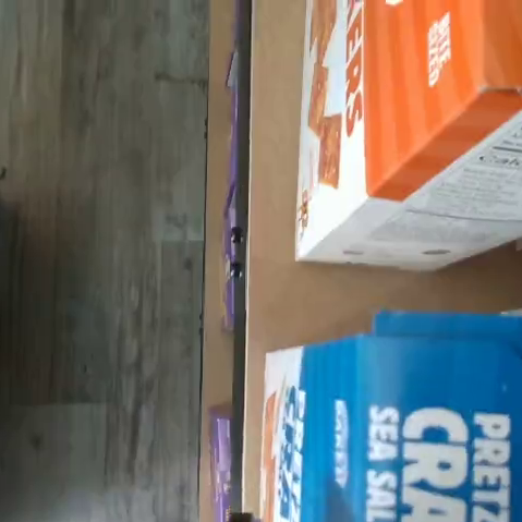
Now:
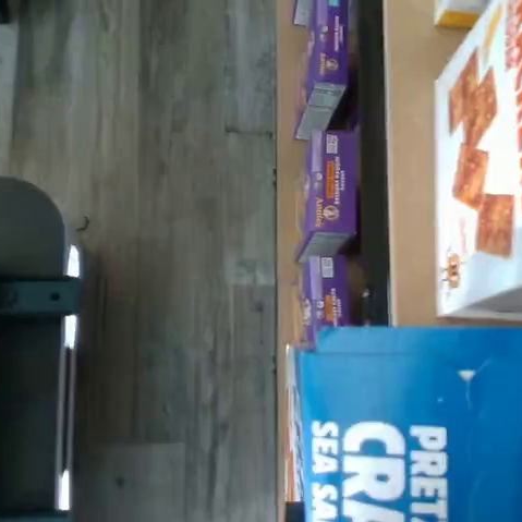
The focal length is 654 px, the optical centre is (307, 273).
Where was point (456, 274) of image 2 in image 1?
[306, 211]
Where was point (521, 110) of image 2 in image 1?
[349, 12]
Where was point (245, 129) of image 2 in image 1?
[177, 76]
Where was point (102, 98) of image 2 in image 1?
[23, 40]
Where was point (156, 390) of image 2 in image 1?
[76, 349]
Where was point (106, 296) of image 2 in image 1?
[23, 251]
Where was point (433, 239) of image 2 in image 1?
[295, 176]
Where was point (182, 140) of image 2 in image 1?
[108, 86]
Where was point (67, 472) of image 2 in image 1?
out of view
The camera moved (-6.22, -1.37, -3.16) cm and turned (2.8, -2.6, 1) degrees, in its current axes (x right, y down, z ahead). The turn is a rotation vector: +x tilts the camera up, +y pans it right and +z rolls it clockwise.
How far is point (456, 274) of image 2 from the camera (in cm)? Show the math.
Same point in image 1: (306, 211)
Lens distortion: small
Corrected for the turn = (306, 211) rotated by (-2.8, 2.6, -1) degrees = (335, 243)
Disparity in x = 335 - 456 = -121 px
Pixels from centre = 335 - 307 = 28 px
Depth = (focal length * move right - pixels from centre * move ahead) / disparity = (654 * (-6.22) - 28 * (-3.16)) / (-121) = (-4067.88 - (-88.48)) / (-121) = -3979.4 / (-121) = 32.9 cm
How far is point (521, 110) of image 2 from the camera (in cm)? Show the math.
Same point in image 1: (349, 12)
Lens distortion: small
Corrected for the turn = (349, 12) rotated by (-2.8, 2.6, -1) degrees = (374, 47)
Disparity in x = 374 - 521 = -147 px
Pixels from centre = 374 - 307 = 67 px
Depth = (focal length * move right - pixels from centre * move ahead) / disparity = (654 * (-6.22) - 67 * (-3.16)) / (-147) = (-4067.88 - (-211.72)) / (-147) = -3856.16 / (-147) = 26.2 cm
